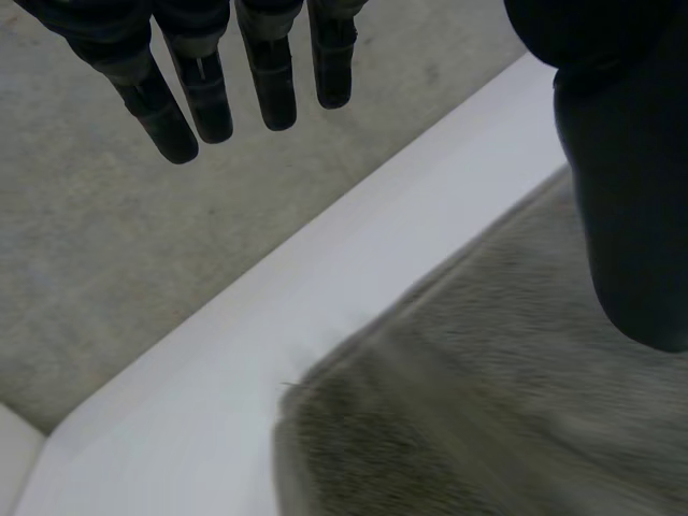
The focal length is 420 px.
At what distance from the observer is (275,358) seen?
0.366 meters

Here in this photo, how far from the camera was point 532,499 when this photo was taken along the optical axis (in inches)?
6.47

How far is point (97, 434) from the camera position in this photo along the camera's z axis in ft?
1.484

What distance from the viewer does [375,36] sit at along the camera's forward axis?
0.645m

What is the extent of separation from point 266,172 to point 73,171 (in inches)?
9.61

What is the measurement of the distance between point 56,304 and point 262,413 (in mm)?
397

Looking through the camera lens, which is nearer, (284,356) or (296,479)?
(296,479)

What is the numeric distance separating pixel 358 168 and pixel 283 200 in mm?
133

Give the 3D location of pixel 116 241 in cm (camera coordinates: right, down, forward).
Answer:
(-30.4, -2.7, 55.8)

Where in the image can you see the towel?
(484, 398)

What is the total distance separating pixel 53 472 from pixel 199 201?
0.356 meters

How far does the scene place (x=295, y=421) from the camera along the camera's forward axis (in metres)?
0.279

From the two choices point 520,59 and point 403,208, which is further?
point 520,59

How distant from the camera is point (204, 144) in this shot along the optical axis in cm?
57.8

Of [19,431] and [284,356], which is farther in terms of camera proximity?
[19,431]

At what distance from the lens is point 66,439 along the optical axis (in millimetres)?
497

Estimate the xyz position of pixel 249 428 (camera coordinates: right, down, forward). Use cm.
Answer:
(-6.8, 11.9, 30.0)

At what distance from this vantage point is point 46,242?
527mm
